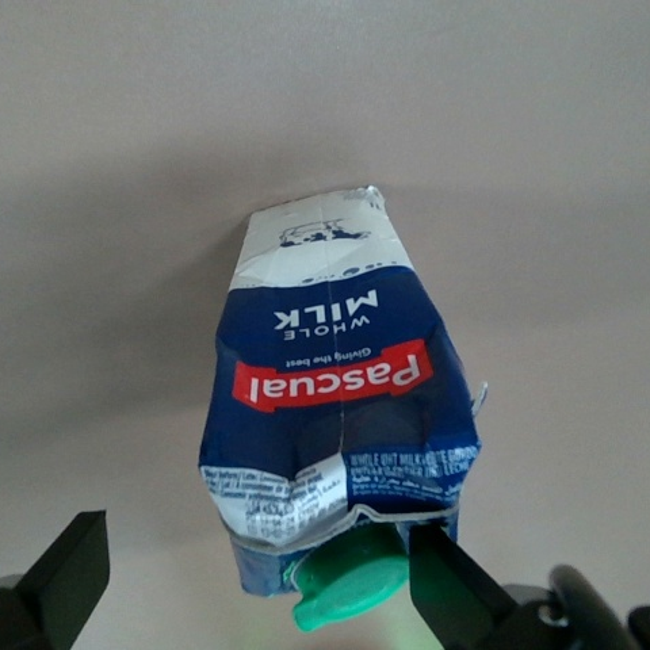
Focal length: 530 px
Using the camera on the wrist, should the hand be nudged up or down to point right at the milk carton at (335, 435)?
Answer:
Up, as the camera sees it.
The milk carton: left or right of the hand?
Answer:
The answer is right.
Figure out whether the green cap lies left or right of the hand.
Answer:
Going by the photo, right.
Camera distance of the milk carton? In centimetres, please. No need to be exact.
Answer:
About 12 centimetres.
